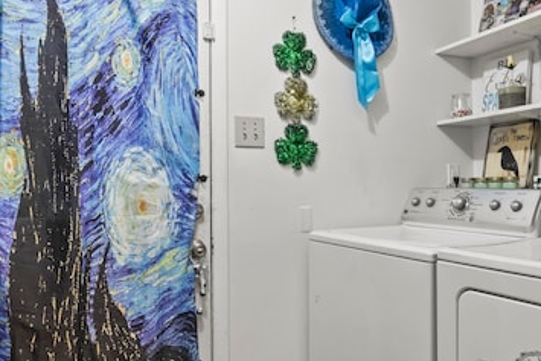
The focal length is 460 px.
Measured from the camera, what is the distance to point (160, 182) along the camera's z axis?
5.61 ft

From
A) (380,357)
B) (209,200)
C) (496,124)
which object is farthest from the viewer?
(496,124)

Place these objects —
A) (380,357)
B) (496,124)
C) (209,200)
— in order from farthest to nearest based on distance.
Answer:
(496,124) > (209,200) > (380,357)

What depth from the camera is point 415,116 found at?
2.26 m

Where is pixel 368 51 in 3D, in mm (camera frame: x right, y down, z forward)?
(450, -590, 2054)

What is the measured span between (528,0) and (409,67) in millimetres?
630

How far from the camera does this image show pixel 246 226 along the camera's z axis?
1888mm

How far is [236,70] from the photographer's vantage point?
1.88 metres

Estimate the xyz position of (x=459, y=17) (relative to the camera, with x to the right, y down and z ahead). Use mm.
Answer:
(1027, -881, 2402)

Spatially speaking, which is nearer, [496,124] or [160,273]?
[160,273]

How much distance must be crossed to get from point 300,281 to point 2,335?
3.58 ft

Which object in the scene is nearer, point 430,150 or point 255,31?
point 255,31

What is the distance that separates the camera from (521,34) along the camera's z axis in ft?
6.72

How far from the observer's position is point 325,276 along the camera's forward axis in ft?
5.97

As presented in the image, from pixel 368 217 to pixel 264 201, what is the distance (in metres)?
0.53

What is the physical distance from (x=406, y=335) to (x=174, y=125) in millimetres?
1100

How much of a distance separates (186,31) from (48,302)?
107 centimetres

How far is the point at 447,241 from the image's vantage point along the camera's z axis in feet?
5.39

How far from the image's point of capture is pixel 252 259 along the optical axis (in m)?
1.90

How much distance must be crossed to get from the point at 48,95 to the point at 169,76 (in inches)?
16.2

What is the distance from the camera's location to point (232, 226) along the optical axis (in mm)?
1862

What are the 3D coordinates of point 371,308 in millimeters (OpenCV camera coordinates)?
(356, 448, 1572)

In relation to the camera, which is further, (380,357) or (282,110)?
(282,110)
